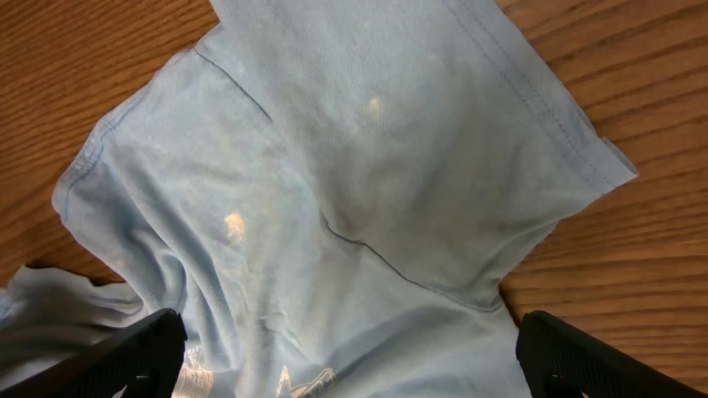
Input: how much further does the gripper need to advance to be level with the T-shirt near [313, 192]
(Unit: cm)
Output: 10.7 cm
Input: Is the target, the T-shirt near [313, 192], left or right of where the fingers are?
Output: Left
